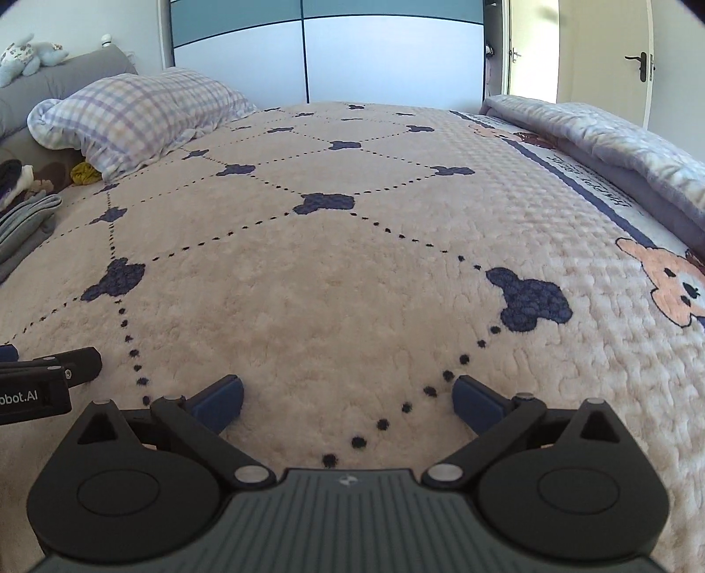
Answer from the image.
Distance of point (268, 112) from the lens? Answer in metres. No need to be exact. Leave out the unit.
0.96
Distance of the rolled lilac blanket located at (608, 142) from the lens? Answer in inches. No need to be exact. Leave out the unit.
14
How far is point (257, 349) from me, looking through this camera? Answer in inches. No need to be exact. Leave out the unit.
6
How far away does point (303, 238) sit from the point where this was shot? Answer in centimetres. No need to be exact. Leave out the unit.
25
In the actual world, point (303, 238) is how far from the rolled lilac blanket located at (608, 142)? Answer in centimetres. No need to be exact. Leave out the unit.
52
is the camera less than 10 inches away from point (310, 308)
yes
